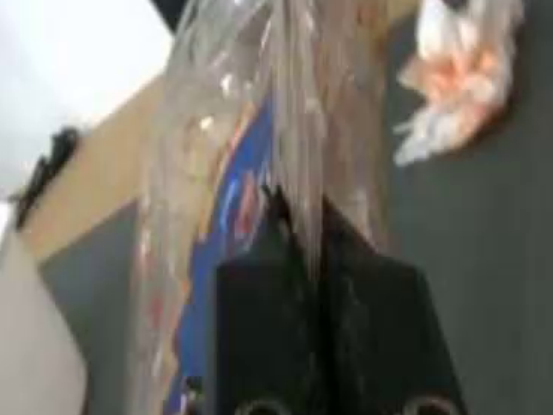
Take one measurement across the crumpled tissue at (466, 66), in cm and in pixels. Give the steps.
Actual size: about 5.1 cm
Edges: (406, 58), (514, 73)
Size in pixels = sqrt((514 - 406)^2 + (73 - 58)^2) = 109 px
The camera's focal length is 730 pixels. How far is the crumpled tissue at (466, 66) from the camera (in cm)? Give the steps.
Depth = focal length * actual size / size in pixels = 730 * 5.1 / 109 = 34.2 cm
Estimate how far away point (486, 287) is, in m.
0.273
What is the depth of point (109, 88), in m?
0.901
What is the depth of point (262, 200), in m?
0.145
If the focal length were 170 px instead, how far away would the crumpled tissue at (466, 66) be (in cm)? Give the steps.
Depth = focal length * actual size / size in pixels = 170 * 5.1 / 109 = 8.0 cm
